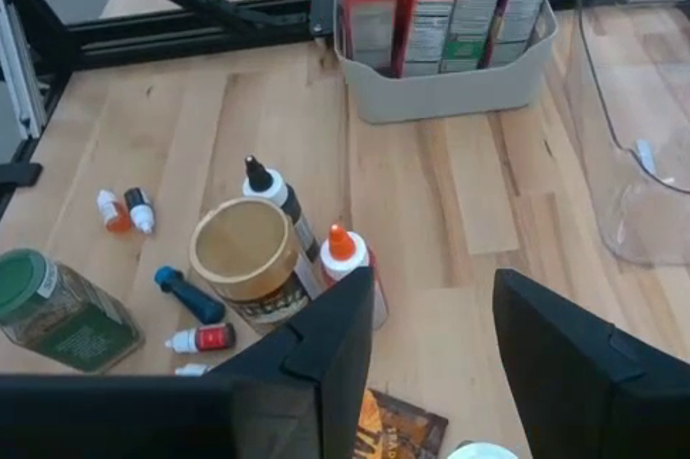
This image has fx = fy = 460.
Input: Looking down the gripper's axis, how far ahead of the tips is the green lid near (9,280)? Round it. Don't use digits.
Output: Fourteen centimetres
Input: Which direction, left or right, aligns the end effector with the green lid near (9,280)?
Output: Left
